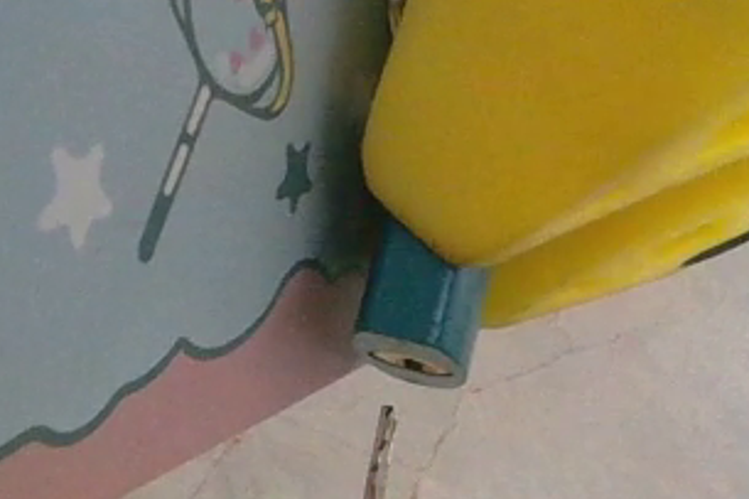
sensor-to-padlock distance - 9 centimeters.
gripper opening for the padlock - 1 centimeter.
